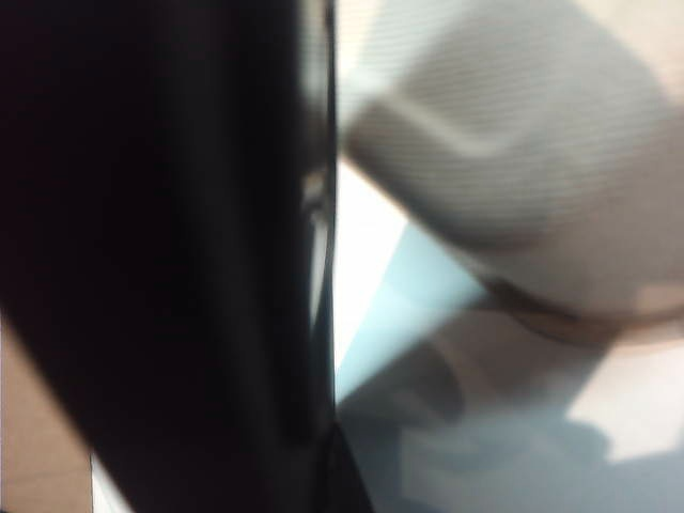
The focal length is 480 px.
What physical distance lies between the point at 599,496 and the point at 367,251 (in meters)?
0.094

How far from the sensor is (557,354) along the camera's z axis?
118mm

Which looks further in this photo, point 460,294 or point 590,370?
point 460,294

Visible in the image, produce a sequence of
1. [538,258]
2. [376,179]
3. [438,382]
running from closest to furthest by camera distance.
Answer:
[538,258], [438,382], [376,179]

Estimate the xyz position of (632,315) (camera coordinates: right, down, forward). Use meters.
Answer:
(0.061, 0.013, 0.106)

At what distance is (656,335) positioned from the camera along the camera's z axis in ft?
0.337

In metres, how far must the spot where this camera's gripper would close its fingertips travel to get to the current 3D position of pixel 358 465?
0.076

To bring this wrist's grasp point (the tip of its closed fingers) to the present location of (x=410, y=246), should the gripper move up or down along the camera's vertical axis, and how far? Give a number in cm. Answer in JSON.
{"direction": "up", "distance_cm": 4.0}

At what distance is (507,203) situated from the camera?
0.127 metres

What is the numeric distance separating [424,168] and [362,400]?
0.079 meters

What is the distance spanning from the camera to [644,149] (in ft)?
0.340

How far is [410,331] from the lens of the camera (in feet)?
0.496

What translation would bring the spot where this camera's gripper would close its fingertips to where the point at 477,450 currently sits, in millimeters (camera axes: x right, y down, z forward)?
(44, 16, 36)

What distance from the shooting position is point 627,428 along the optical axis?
0.105m

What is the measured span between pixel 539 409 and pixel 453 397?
0.025 m

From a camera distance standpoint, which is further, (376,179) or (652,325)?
(376,179)

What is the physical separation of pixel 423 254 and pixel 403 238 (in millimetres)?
10

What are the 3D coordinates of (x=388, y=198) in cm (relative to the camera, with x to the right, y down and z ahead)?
(1.3, -1.9, 16.1)

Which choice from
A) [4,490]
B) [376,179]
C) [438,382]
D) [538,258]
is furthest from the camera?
[4,490]

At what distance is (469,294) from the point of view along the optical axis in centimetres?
13.6

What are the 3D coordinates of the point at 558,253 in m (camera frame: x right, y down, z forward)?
(0.051, 0.000, 0.117)

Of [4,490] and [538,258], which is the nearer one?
[538,258]

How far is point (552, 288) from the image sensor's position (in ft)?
0.389

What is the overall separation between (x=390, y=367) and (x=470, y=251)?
47 mm

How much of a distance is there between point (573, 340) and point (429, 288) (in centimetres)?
4.4

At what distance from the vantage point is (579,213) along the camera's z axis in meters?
0.113

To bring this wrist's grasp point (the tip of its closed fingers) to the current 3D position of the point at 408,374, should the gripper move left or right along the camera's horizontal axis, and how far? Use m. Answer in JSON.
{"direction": "right", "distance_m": 0.028}
